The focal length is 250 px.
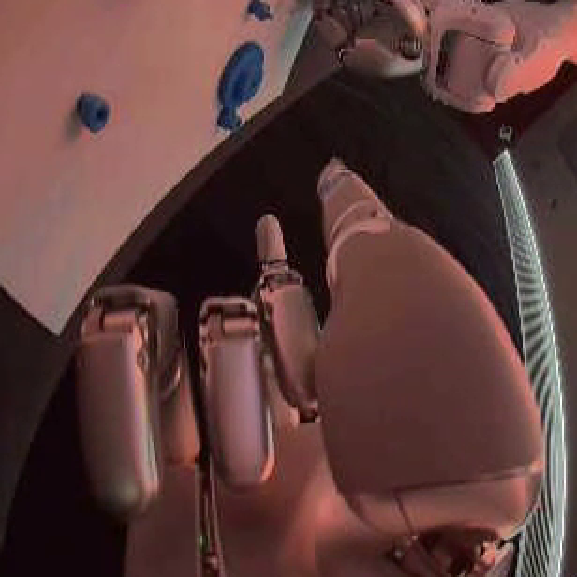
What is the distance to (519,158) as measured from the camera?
159.1 cm

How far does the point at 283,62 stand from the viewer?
12.08 inches

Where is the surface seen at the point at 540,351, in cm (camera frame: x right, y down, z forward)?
(148.0, 33.4, 99.9)

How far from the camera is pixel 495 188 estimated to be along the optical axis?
1.68 m

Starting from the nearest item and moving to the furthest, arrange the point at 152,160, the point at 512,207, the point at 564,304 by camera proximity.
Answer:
the point at 152,160 → the point at 564,304 → the point at 512,207

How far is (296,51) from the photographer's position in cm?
31.5

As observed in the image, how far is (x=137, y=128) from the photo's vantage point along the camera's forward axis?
15.5 centimetres

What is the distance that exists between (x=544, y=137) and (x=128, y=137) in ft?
9.47

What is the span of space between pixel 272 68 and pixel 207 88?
0.13 meters

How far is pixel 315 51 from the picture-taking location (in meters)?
0.39

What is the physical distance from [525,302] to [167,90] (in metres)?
1.98

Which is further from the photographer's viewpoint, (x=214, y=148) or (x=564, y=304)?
(x=564, y=304)

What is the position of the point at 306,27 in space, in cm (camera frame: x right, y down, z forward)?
(1.1, -29.0, 27.9)

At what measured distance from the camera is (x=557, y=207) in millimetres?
1121

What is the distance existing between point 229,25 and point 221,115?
8.9cm

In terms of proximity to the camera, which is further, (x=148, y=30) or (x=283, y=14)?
(x=283, y=14)

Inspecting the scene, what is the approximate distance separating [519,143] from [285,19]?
2807 millimetres

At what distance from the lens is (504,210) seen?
63.77 inches

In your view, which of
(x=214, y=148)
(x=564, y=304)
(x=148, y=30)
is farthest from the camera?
(x=564, y=304)

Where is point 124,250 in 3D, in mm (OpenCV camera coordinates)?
(-177, -30, 245)

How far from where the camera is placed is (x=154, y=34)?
0.373ft

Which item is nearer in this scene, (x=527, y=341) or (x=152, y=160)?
(x=152, y=160)

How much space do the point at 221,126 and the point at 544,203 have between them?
2.29 meters
